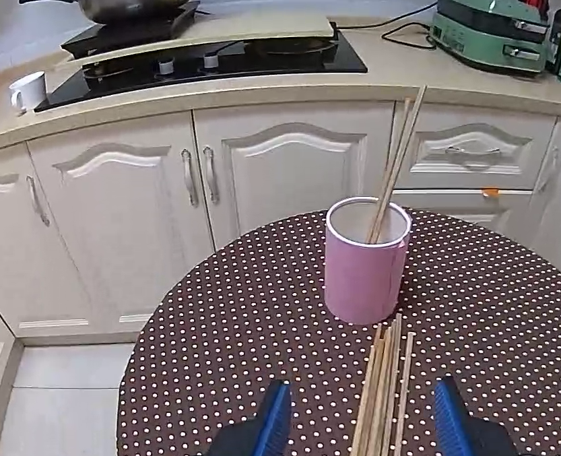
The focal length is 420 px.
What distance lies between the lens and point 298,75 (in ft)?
2.575

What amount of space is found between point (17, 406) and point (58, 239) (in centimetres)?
59.5

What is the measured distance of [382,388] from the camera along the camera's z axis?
0.343 metres

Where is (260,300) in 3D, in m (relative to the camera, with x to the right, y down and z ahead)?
(-0.022, 0.077, 0.447)

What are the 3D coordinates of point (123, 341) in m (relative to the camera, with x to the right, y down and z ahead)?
(-0.510, 0.339, 1.222)

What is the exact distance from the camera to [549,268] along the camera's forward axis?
45.7 centimetres

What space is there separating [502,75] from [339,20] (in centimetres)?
52.7

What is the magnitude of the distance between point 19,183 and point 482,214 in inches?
44.29

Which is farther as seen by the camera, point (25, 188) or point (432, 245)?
point (25, 188)

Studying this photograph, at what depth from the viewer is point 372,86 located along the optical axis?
2.448ft

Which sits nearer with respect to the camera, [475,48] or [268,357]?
[268,357]

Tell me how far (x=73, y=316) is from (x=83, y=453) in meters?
0.398

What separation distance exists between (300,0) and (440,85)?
614 millimetres

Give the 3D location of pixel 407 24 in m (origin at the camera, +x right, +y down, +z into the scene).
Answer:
(0.361, -0.649, 1.151)

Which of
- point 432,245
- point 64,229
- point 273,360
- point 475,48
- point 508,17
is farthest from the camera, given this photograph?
point 64,229

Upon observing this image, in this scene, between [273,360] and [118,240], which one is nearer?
[273,360]

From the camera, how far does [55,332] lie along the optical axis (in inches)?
45.60

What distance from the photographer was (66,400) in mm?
1068

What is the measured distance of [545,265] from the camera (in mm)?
462

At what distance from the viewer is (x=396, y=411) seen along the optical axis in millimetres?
330

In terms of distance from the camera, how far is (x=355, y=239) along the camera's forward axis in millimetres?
419

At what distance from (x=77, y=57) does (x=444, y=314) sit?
0.903 meters

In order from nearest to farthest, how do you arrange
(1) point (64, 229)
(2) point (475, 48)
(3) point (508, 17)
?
(3) point (508, 17), (2) point (475, 48), (1) point (64, 229)
